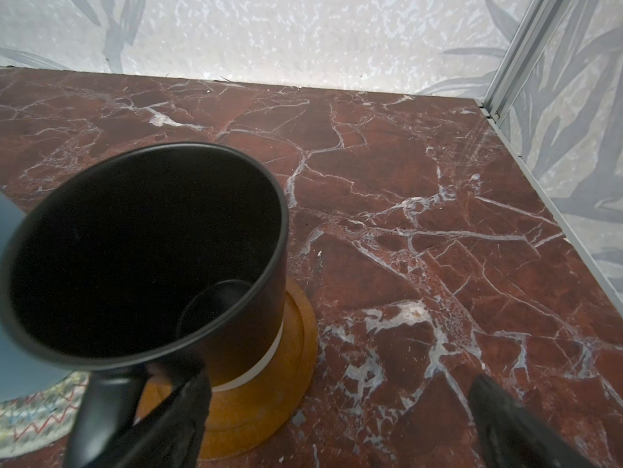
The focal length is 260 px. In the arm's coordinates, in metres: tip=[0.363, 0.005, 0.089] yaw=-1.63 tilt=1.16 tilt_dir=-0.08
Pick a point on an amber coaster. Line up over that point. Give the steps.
Amber coaster: at (263, 405)
Going straight down, the gripper lands at: (325, 419)
Gap right in the image ≈ -0.035 m
Gap up in the image ≈ 0.005 m
Image right, in the arm's axes = (cos(yaw), sin(yaw)) = (cos(-1.63), sin(-1.63)) = (-0.059, -0.998)
Image up, in the arm's axes = (-sin(yaw), cos(yaw)) = (0.998, -0.059)
Move = gap right × image right + gap up × image up = -0.035 × (-0.059, -0.998) + 0.005 × (0.998, -0.059) = (0.007, 0.035) m
Goal = tip + move = (0.363, 0.005) + (0.007, 0.035) = (0.370, 0.040) m
Distance to move = √(0.007² + 0.035²) = 0.036 m
Lined up to begin with (within 0.02 m)? 0.036 ≥ 0.02, so no
